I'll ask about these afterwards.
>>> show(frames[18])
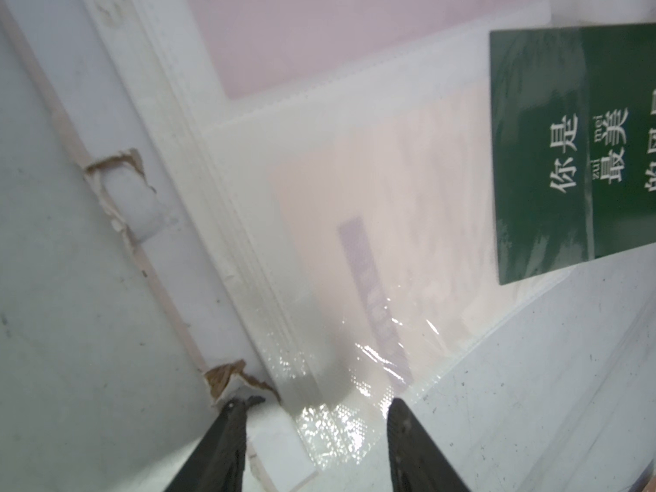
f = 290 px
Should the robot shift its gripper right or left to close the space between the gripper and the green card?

Right

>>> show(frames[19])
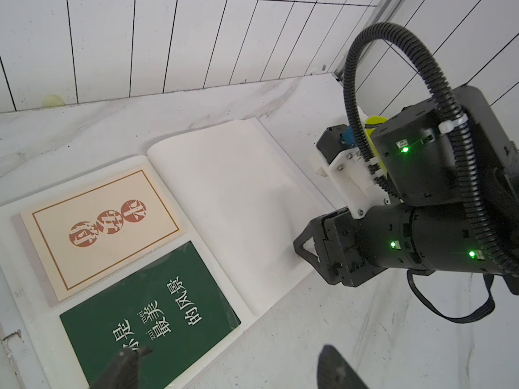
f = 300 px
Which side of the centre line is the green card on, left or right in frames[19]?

Left

